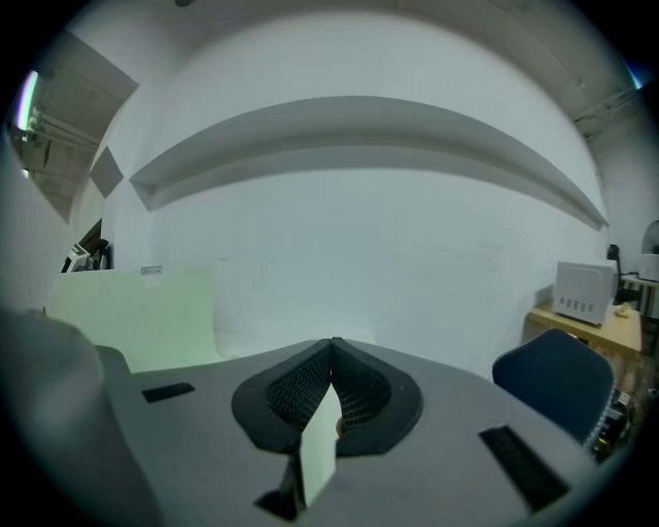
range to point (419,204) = 46.1 centimetres
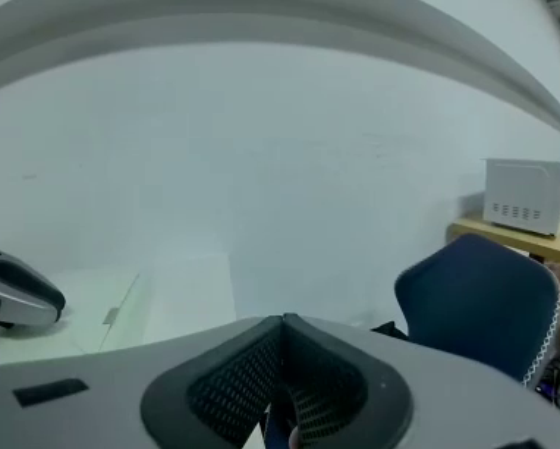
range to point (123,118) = 43.8 centimetres
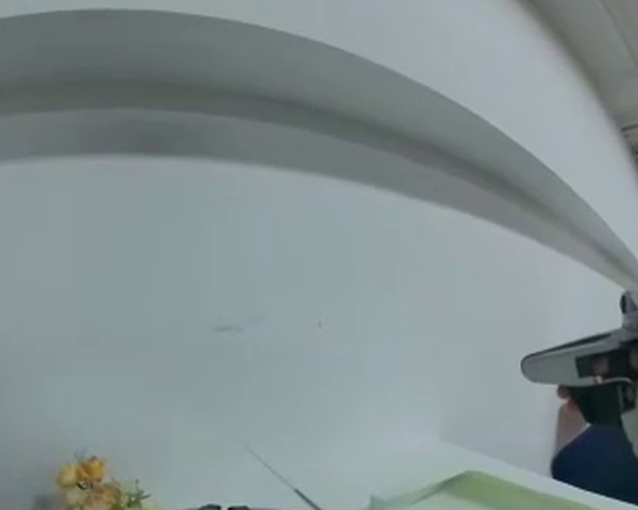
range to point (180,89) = 52.5 centimetres
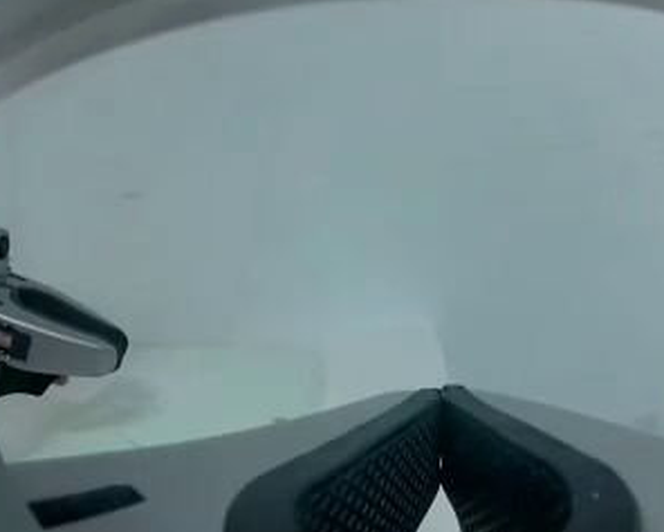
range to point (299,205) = 56.0 centimetres
